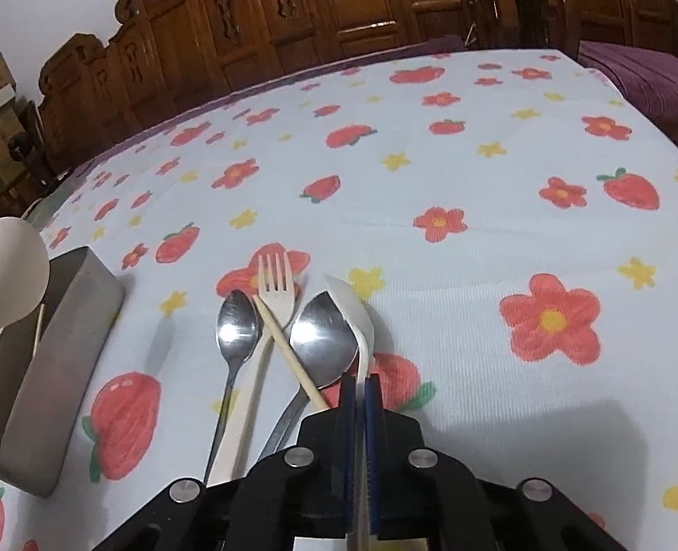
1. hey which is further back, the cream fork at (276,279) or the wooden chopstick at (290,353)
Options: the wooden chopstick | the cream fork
the cream fork
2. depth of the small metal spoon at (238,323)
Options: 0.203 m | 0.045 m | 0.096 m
0.203 m
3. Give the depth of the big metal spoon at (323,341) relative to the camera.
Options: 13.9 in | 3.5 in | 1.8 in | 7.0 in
7.0 in
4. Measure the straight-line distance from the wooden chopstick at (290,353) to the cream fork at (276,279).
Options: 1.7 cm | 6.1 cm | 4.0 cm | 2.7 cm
6.1 cm
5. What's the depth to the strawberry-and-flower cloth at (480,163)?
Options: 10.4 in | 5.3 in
10.4 in
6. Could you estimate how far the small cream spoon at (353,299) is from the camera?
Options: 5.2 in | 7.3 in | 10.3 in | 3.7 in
7.3 in
